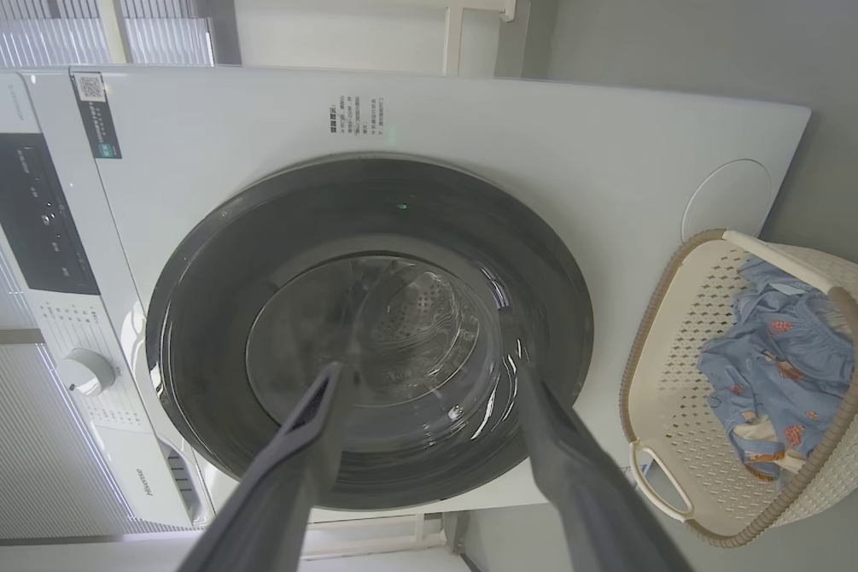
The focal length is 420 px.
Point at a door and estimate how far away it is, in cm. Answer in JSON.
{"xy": [218, 281], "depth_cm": 37.8}
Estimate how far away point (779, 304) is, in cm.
37.8
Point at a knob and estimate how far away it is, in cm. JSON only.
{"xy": [86, 370], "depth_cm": 43.4}
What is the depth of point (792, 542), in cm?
43.7
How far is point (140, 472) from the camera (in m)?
0.529
